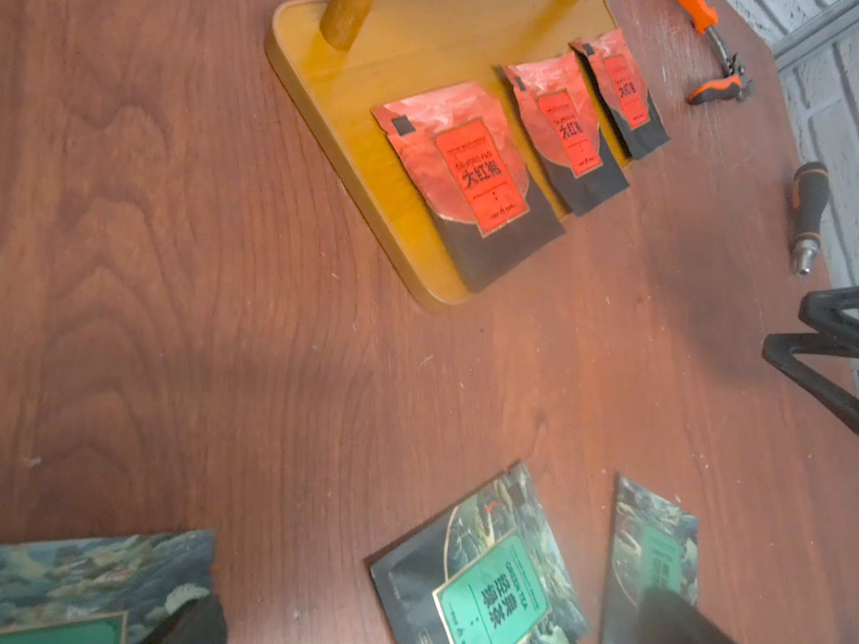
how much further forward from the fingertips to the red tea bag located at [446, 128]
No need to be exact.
Roughly 18 centimetres.
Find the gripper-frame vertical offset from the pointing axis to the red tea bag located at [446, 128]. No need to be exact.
Up: 8 centimetres.
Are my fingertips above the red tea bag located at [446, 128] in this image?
No.
